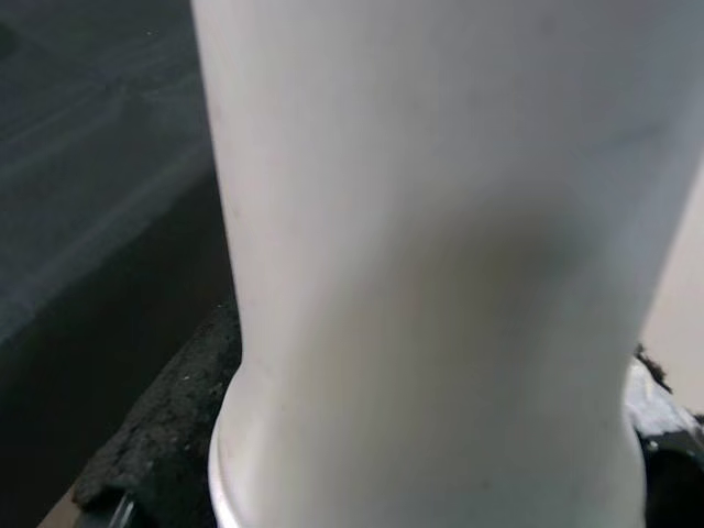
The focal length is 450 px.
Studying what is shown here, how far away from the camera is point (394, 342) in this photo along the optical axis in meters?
0.058

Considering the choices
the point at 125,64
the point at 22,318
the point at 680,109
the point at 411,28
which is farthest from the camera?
the point at 125,64

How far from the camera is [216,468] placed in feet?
0.197

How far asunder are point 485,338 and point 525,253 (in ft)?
0.040

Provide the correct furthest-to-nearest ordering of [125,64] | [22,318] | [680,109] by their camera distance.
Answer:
[125,64]
[22,318]
[680,109]

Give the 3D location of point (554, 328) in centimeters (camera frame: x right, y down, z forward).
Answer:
(2.8, 0.9, 6.4)

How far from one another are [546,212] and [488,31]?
22 mm

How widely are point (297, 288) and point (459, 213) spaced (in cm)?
2.3

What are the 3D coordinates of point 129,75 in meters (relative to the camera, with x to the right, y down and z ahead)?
(-0.112, -0.094, 0.220)

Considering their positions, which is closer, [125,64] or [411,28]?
[411,28]

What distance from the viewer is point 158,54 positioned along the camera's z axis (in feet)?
0.773

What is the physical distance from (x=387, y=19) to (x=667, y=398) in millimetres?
63

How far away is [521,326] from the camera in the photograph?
60 millimetres

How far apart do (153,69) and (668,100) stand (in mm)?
235

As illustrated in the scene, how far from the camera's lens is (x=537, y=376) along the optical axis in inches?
2.50

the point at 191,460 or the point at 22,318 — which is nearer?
the point at 191,460

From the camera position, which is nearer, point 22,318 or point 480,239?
point 480,239

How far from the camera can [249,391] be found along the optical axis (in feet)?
0.201

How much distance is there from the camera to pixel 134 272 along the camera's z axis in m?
0.184

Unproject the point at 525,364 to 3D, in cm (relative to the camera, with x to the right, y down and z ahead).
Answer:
(2.3, 1.4, 6.2)

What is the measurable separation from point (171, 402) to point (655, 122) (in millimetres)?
78

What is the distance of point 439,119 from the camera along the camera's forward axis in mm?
51

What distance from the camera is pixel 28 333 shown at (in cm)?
14.5
